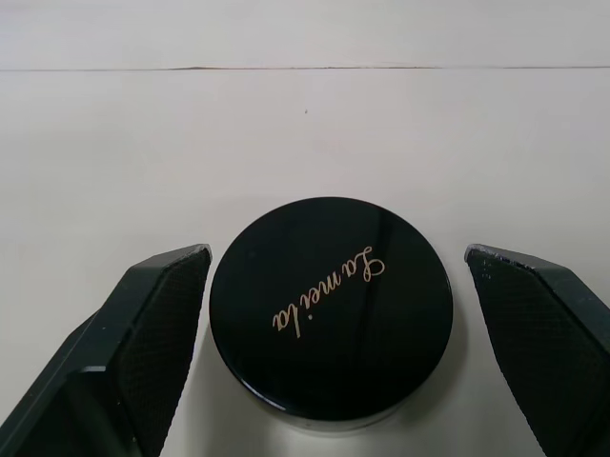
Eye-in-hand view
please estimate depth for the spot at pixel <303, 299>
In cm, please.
About 8.2 centimeters.

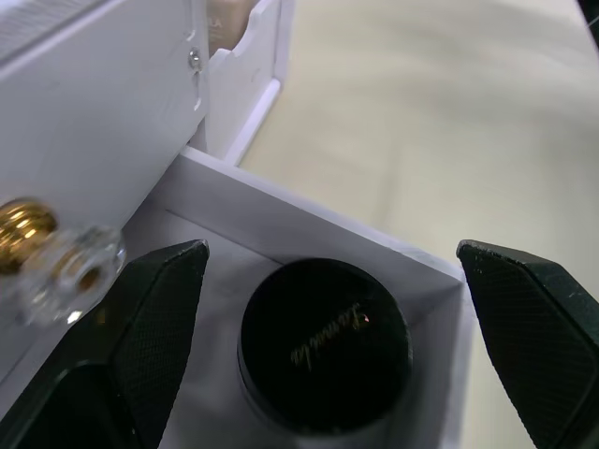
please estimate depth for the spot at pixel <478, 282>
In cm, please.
About 9.0 centimeters.

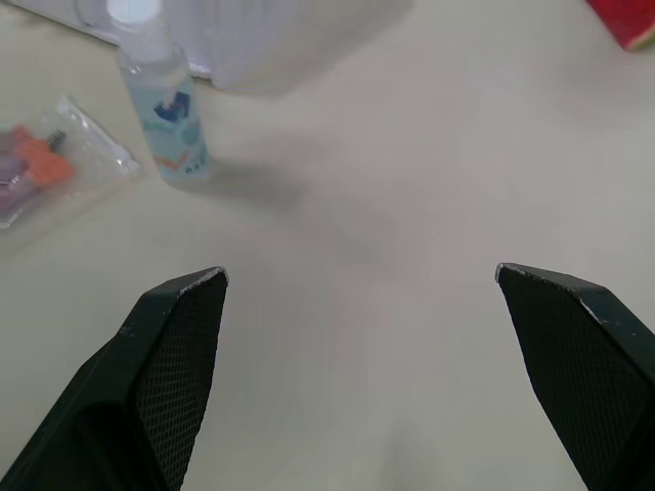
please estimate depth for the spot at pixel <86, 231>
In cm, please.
About 21.9 centimeters.

